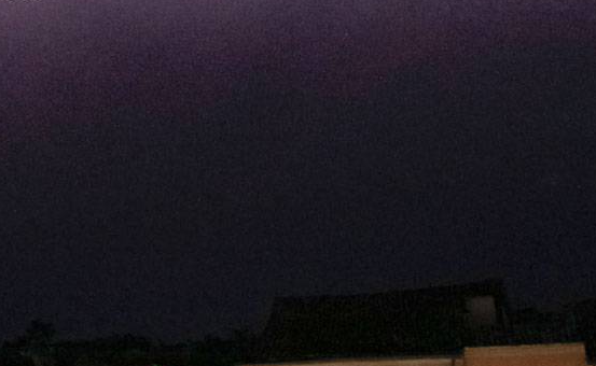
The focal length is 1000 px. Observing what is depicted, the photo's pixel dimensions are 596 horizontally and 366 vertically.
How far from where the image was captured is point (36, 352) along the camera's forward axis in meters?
22.2

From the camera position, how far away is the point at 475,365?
2544 cm

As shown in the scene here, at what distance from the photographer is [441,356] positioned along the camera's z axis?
84.1 feet

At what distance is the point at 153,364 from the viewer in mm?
29561

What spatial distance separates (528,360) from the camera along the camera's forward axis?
2522 centimetres

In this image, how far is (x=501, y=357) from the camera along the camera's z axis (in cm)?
2529

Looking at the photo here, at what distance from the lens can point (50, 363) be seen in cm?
2258

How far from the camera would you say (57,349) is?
51697 mm

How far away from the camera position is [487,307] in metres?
28.5
